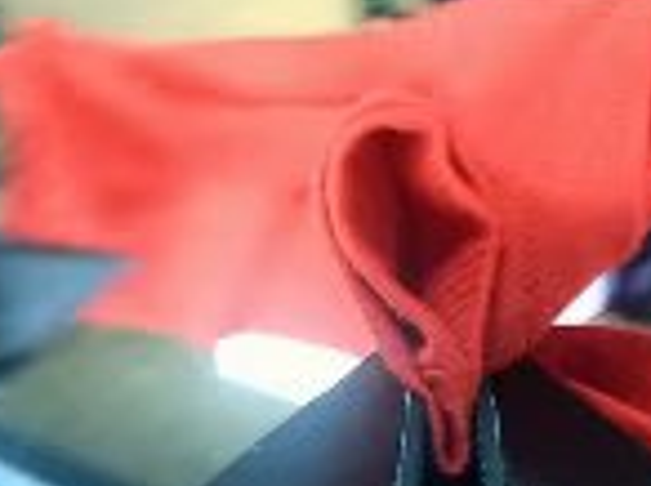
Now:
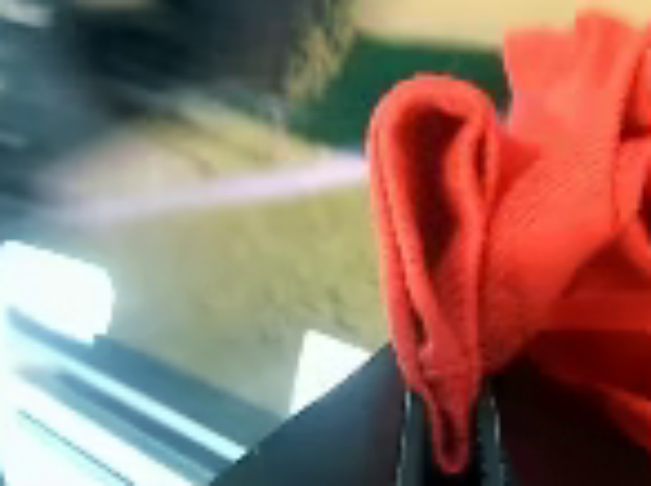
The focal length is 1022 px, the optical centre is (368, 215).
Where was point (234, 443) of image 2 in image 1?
[23, 481]
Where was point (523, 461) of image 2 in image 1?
on the gripper
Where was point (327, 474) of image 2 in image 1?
on the gripper
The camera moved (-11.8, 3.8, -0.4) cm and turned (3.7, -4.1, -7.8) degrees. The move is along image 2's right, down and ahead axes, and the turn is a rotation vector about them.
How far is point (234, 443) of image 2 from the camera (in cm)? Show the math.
Match in image 1: (23, 481)
Lens distortion: small
Without the rotation = (23, 481) rotated by (-3.7, 4.1, 7.8) degrees = (60, 501)
Disparity in x = 60 - 234 = -174 px
Pixels from centre = 60 - 368 = -308 px
Depth = (focal length * move right - pixels from centre * move ahead) / disparity = (1022 * (-11.8) - (-308) * (-0.4)) / (-174) = (-12059.6 - 123.2) / (-174) = -12182.8 / (-174) = 70.0 cm
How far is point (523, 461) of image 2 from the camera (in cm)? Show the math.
Match in image 1: it moves with the camera, so can't triangulate
Depth by eye ~ 12.0 cm
